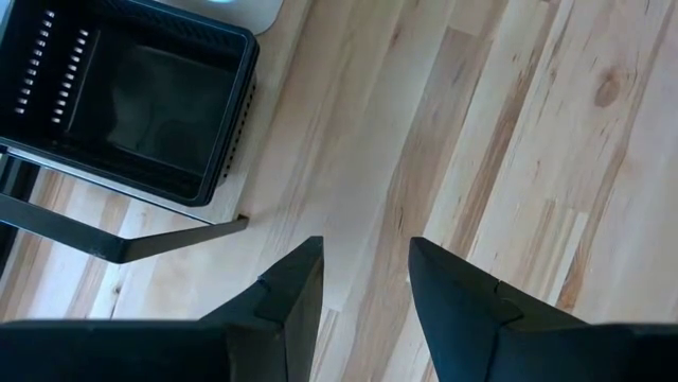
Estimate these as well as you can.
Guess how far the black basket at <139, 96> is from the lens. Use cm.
27.6 centimetres
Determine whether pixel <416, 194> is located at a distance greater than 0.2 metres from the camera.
yes
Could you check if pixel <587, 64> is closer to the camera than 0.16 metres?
no
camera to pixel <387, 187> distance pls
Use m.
0.311 metres
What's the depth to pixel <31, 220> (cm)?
14.3 centimetres
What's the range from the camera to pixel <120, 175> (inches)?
8.4 inches
